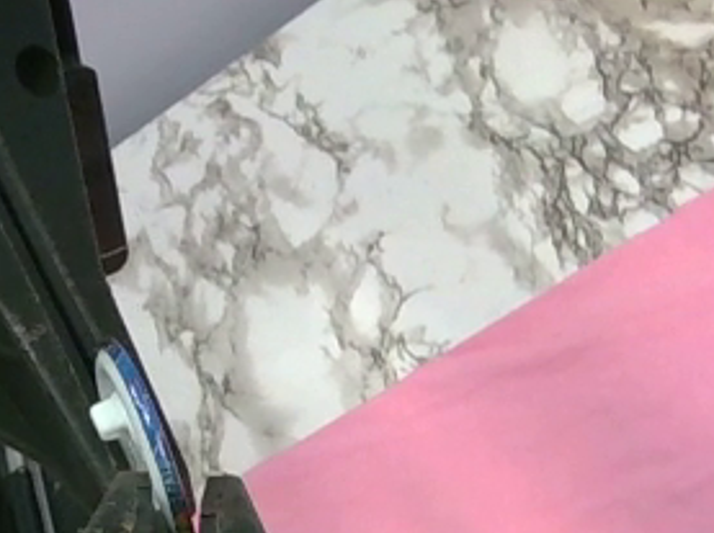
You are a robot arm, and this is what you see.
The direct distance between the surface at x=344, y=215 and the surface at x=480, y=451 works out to 194 mm.
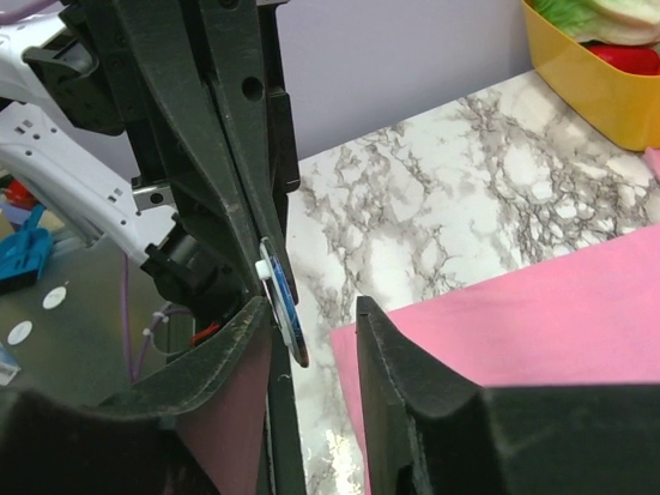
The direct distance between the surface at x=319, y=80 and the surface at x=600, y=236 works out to 458 mm.
